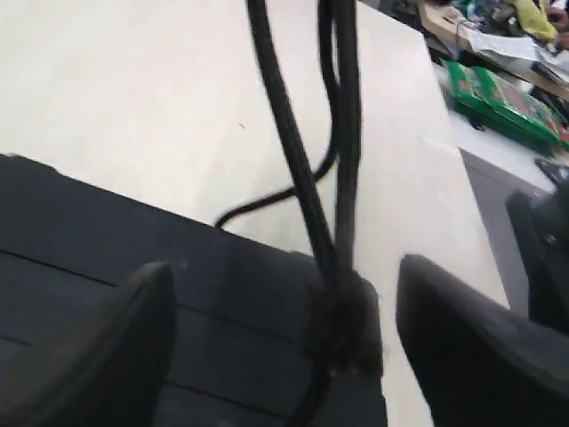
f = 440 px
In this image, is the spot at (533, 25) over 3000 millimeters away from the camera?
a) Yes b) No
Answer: b) No
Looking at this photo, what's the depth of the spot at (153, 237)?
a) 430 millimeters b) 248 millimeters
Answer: b) 248 millimeters
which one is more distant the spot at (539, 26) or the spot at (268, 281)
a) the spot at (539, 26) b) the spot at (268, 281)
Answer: a) the spot at (539, 26)
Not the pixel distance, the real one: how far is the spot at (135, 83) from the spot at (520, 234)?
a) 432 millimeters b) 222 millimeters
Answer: a) 432 millimeters
